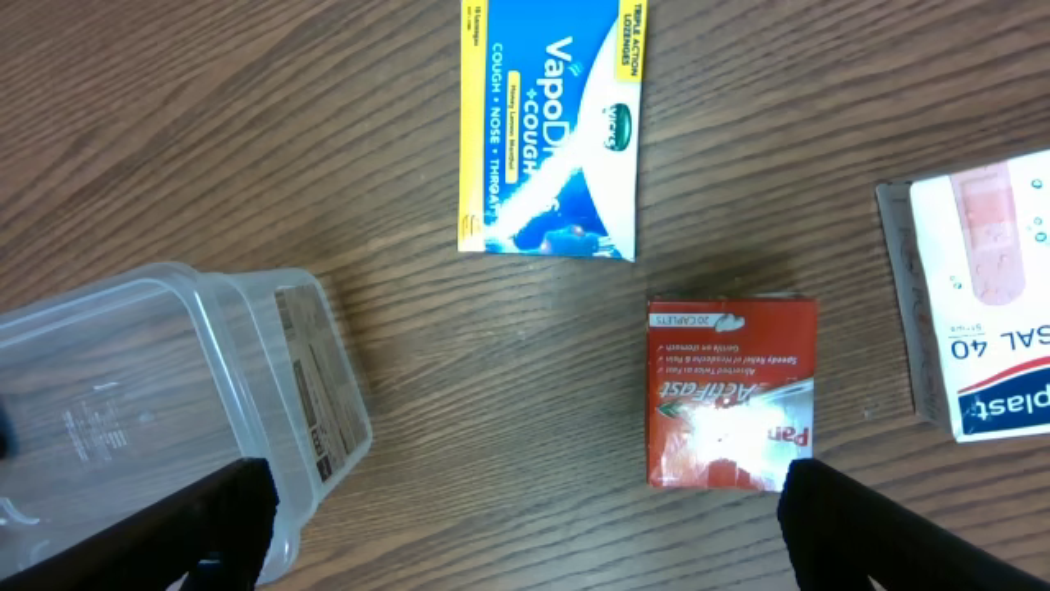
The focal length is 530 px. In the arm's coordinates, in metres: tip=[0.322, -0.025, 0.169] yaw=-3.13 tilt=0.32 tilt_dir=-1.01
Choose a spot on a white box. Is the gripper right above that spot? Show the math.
White box: at (963, 219)
Spot straight below the gripper: (582, 307)
Error right in the picture ≈ 0.147 m
Error up in the picture ≈ 0.046 m
Picture right, in the arm's axes = (cos(yaw), sin(yaw)) = (cos(-3.13), sin(-3.13)) = (-1.000, -0.012)
Picture up, in the arm's axes = (-sin(yaw), cos(yaw)) = (0.012, -1.000)
Move = error right · picture right + error up · picture up = 0.147 · (-1.000, -0.012) + 0.046 · (0.012, -1.000) = (-0.146, -0.048) m
Goal = tip + move = (0.322, -0.025) + (-0.146, -0.048) = (0.176, -0.073) m
Length of the move = √((-0.146)² + (-0.048)²) = 0.154 m
Lined up (within 0.02 m)? 0.154 ≥ 0.02, so no
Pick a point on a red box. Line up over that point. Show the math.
Red box: at (730, 345)
Spot straight below the gripper: (582, 307)
Error right in the picture ≈ 0.066 m
Error up in the picture ≈ -0.008 m
Picture right, in the arm's axes = (cos(yaw), sin(yaw)) = (cos(-3.13), sin(-3.13)) = (-1.000, -0.012)
Picture up, in the arm's axes = (-sin(yaw), cos(yaw)) = (0.012, -1.000)
Move = error right · picture right + error up · picture up = 0.066 · (-1.000, -0.012) + (-0.008) · (0.012, -1.000) = (-0.066, 0.007) m
Goal = tip + move = (0.322, -0.025) + (-0.066, 0.007) = (0.256, -0.018) m
Length of the move = √((-0.066)² + 0.007²) = 0.066 m
Lined up before moving (within 0.02 m)? 0.066 ≥ 0.02, so no
